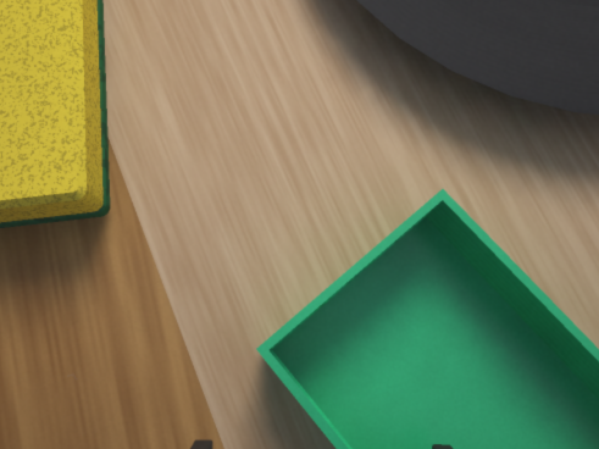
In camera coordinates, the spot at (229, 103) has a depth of 19 centimeters.
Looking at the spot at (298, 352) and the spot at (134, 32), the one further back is the spot at (134, 32).
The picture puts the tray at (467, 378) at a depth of 17 centimeters.
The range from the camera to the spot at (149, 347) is 17 centimeters.
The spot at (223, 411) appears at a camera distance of 17 centimeters.
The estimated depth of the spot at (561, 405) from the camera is 16 centimeters.
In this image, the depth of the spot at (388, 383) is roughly 17 centimeters.
